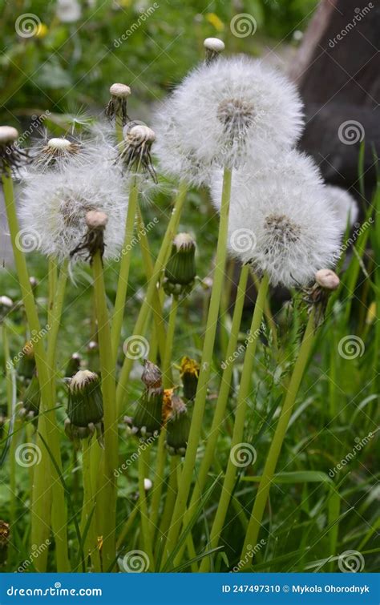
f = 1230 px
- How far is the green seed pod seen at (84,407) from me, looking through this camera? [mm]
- 373 mm.
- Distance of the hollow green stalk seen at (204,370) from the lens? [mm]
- 381 mm.
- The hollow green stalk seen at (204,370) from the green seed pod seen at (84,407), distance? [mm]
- 39 mm.
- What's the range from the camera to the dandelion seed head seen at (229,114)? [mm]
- 371 mm.
